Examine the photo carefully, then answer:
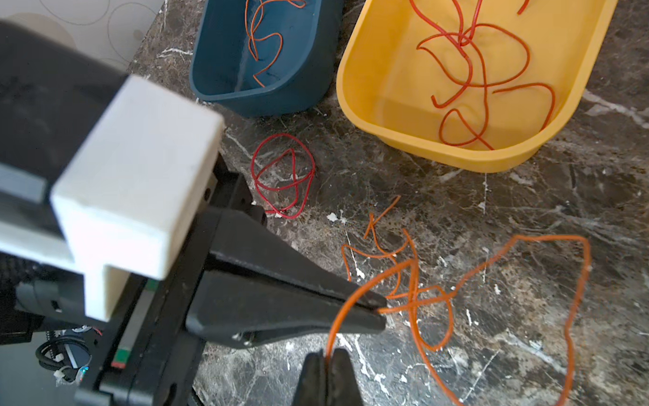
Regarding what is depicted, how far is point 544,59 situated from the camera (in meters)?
0.240

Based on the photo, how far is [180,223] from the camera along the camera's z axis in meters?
0.066

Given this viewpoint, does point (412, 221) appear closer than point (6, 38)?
No

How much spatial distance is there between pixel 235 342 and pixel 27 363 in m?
0.540

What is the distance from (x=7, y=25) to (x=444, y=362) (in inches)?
10.61

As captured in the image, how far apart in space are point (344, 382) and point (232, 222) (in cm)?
7.7

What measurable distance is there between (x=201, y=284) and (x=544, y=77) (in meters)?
0.273

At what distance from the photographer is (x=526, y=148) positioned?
0.588 ft

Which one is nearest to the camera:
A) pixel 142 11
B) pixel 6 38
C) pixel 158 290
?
pixel 6 38

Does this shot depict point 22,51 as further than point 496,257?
No

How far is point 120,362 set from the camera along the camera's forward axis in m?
0.110

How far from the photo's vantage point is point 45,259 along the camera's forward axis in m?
0.072

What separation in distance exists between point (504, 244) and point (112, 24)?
0.699m

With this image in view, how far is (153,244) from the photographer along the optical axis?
6.3 centimetres

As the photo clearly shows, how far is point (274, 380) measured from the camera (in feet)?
0.968

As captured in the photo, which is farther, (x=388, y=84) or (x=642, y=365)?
(x=388, y=84)

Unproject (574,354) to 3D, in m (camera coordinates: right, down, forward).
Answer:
(0.158, 0.089, 0.202)

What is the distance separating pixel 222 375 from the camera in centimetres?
32.2

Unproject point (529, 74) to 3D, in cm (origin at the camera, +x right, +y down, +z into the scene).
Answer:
(16.2, -9.5, 24.3)

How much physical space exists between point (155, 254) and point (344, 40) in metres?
0.332

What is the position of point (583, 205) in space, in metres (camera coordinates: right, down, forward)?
(0.178, 0.001, 0.215)

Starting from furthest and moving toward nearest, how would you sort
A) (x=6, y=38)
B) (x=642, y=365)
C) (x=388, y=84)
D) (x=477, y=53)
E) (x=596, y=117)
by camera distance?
(x=388, y=84) → (x=477, y=53) → (x=596, y=117) → (x=642, y=365) → (x=6, y=38)

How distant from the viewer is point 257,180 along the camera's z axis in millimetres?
354
